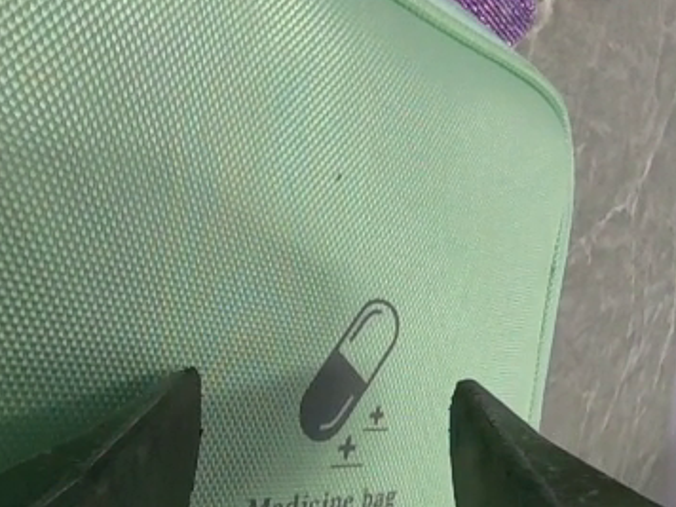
Q: depth of the point at x=319, y=107
A: 17.3 centimetres
Q: Based on this photo, what's the distance between the point at x=44, y=306 and the point at x=319, y=107?
A: 7.8 centimetres
Q: Is the point at x=549, y=99 less than 38 centimetres from the camera? Yes or no?
A: yes
Q: The point at x=475, y=2 is how far from the camera?
A: 34.7 centimetres
